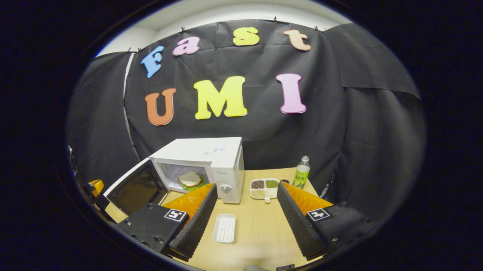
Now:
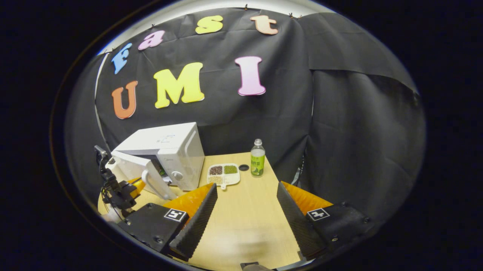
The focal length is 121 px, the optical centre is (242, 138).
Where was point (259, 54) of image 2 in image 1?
[298, 72]
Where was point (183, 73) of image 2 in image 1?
[225, 87]
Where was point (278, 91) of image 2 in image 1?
[316, 109]
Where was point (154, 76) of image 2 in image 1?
[195, 85]
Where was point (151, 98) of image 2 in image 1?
[190, 107]
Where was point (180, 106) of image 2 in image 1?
[222, 119]
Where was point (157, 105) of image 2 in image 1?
[197, 116]
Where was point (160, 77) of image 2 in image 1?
[200, 88]
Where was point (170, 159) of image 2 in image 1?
[224, 172]
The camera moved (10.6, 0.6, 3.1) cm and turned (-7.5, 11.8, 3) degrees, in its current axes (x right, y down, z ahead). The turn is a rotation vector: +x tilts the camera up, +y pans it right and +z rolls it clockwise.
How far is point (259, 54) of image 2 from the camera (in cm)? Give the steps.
In image 1: (298, 72)
Lens distortion: too large to triangulate
Estimated depth ≈ 57.2 cm
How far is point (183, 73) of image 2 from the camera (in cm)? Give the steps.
In image 1: (225, 87)
Lens distortion: too large to triangulate
Estimated depth ≈ 60.1 cm
